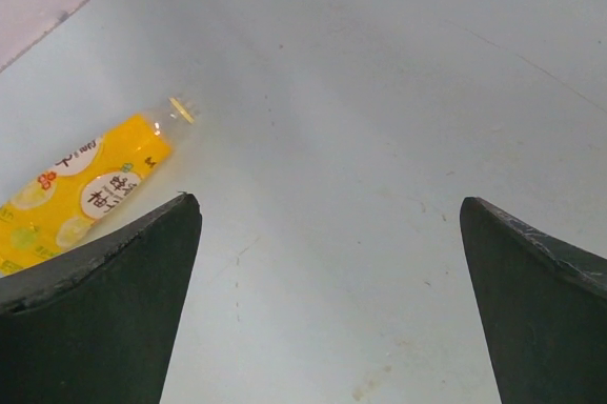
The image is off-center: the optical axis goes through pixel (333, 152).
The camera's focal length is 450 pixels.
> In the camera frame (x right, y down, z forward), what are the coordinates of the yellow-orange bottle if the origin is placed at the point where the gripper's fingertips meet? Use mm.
(-239, 39, 225)
